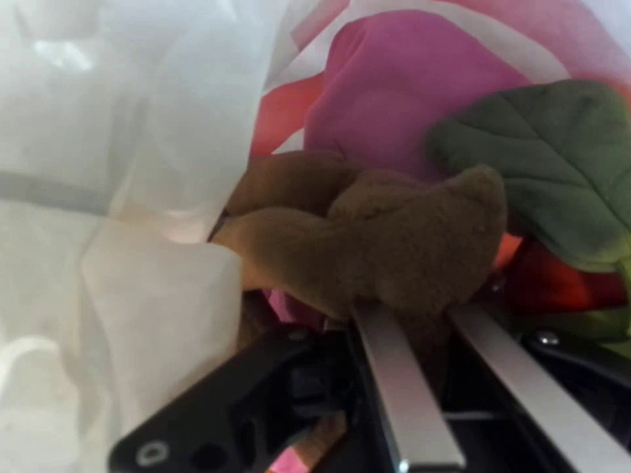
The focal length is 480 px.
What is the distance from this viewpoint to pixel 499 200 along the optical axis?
0.126 m

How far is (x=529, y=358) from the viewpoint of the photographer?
106 mm

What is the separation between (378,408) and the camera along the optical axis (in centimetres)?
8.8

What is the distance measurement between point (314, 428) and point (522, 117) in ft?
0.362

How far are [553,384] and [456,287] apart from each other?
0.035 metres

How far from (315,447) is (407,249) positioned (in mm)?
56

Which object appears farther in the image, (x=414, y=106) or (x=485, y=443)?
(x=414, y=106)

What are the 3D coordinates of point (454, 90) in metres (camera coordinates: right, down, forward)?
(0.048, -0.050, 0.168)

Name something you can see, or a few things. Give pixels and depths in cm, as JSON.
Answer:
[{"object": "brown plush toy", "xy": [389, 244], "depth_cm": 12.6}]

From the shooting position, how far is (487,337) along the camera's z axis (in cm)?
11.2

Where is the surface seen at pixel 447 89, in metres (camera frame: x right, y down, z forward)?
(0.046, -0.051, 0.168)

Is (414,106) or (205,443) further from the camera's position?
(414,106)

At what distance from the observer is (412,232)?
0.126 meters

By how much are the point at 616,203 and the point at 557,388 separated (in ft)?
0.208

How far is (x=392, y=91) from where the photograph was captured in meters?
0.170

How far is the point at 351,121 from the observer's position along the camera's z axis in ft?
0.560

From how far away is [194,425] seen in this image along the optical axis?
0.085 m

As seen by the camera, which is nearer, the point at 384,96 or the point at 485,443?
the point at 485,443
